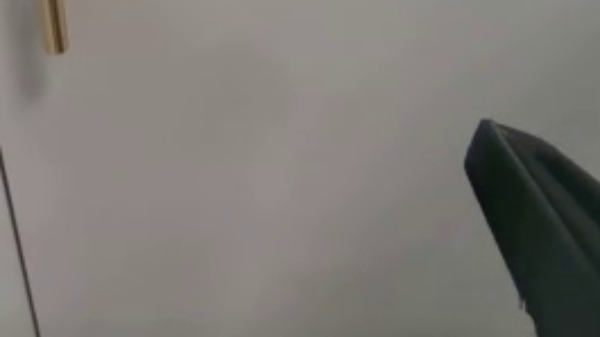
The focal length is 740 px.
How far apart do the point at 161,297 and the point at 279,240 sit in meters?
0.082

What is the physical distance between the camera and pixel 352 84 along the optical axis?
1.126 feet

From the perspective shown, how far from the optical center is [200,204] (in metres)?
0.383

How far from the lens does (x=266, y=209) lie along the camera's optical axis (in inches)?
15.53

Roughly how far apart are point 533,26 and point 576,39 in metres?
0.023

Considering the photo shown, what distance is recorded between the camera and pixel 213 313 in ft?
1.498

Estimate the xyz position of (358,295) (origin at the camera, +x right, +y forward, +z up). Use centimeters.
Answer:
(3.3, 46.5, -7.7)

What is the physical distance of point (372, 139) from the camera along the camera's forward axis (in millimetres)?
370

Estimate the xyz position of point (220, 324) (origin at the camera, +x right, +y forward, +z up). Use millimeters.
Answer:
(-51, 466, -99)

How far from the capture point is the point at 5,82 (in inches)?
12.07

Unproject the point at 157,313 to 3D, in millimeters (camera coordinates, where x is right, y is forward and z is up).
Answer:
(-89, 448, -89)

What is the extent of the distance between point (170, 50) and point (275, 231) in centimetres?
13.5

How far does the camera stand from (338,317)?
48.0cm

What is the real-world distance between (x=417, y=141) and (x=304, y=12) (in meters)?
0.099

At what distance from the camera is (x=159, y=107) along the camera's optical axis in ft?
1.088

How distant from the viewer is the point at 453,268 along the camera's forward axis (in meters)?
0.457

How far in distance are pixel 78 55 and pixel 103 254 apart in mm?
137

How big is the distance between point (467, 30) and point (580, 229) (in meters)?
0.236
